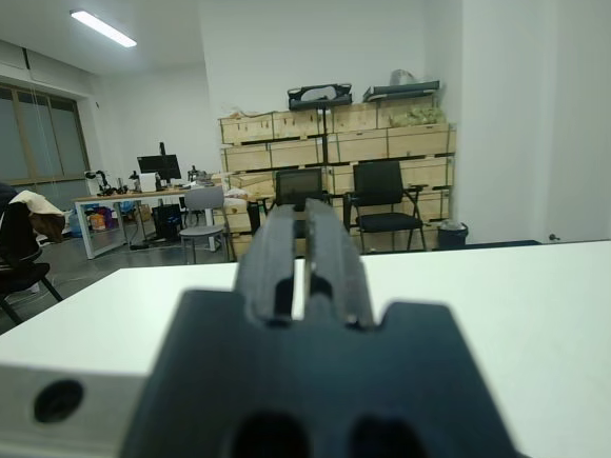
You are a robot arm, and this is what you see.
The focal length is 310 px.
camera range to pixel (448, 181)	2.51 m
pixel (474, 273)/pixel (397, 111) farther from lens	pixel (397, 111)
pixel (120, 7)-pixel (585, 14) closer to camera	pixel (585, 14)
